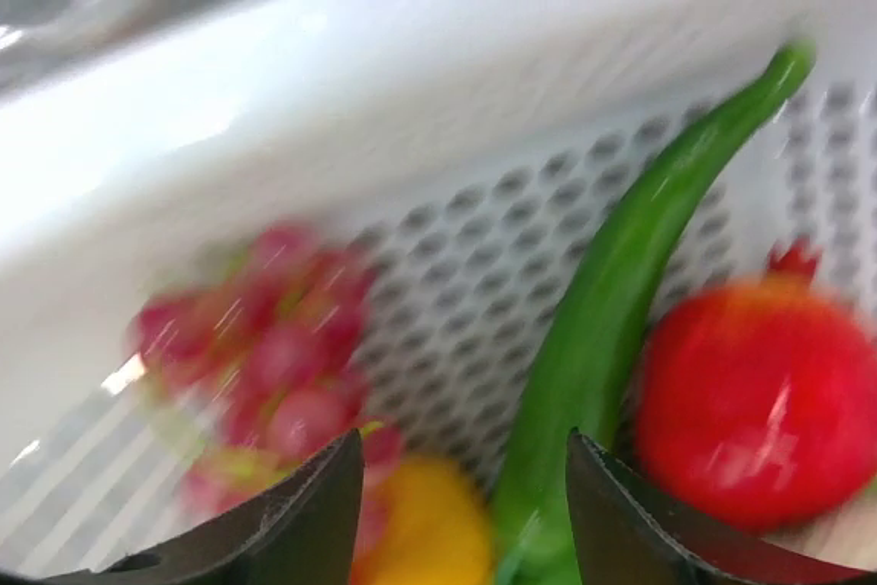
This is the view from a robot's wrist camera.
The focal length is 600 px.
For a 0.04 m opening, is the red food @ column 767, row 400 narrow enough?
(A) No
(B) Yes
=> (A)
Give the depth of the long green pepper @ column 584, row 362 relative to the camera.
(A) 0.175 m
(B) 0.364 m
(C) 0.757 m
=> (A)
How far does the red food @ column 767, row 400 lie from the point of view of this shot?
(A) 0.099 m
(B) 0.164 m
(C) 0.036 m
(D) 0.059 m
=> (B)
